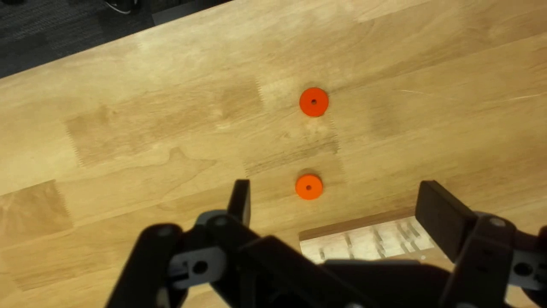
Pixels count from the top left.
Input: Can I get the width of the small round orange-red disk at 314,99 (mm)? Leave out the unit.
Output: 36
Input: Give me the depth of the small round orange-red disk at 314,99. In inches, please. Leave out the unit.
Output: 15.7
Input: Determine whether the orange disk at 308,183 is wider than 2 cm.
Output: Yes
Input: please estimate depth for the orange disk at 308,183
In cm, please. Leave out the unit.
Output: 41.8
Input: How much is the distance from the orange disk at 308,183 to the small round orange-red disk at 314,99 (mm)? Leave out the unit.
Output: 111
